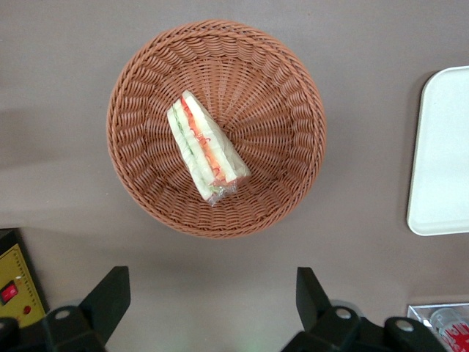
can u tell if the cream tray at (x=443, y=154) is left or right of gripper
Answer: I'm going with right.
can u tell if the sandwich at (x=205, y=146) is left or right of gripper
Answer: I'm going with left.
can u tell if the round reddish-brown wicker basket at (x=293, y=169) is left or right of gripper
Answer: I'm going with right.
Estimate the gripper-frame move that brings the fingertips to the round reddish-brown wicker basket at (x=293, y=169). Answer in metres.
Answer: It's 0.097m right, 0.025m up and 0.261m forward.
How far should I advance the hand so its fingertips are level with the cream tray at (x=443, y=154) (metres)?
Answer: Looks like 0.283m.
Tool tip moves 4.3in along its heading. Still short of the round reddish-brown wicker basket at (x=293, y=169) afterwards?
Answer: yes
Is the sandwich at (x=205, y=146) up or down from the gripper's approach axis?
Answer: Move up.
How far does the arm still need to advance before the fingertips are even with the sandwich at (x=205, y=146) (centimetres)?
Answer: Close to 19.0cm.
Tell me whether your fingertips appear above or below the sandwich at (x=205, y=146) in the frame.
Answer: The fingertips appear below the sandwich at (x=205, y=146) in the frame.
